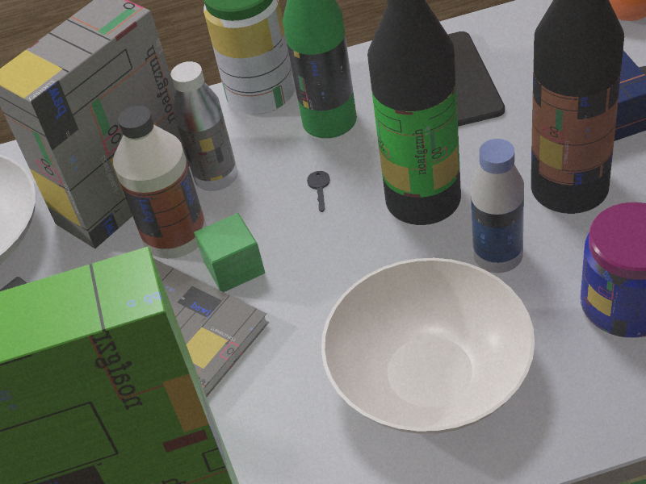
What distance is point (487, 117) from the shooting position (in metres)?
1.14

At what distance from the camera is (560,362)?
93.7 cm

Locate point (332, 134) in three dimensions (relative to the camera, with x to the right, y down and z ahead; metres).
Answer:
(0.010, -0.115, 1.157)

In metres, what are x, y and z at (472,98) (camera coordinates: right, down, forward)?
(0.161, -0.155, 1.161)

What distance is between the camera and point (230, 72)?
3.794 feet

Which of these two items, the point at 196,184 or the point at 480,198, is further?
the point at 196,184

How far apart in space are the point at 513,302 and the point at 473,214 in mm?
94

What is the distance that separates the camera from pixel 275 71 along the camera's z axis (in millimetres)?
1161

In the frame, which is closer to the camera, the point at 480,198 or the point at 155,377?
the point at 155,377

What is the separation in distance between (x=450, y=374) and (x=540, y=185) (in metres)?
0.22

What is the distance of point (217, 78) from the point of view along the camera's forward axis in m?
1.48

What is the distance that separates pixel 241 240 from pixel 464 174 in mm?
245

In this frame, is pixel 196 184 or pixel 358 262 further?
pixel 196 184

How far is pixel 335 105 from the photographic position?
1.13 m

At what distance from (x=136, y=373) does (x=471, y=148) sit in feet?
1.85

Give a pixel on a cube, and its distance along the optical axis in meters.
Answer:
(229,252), 1.007 meters

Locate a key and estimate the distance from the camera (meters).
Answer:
[319, 185], 1.111 meters

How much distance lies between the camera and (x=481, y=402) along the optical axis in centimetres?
90.6

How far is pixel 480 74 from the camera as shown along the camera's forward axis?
1.19m
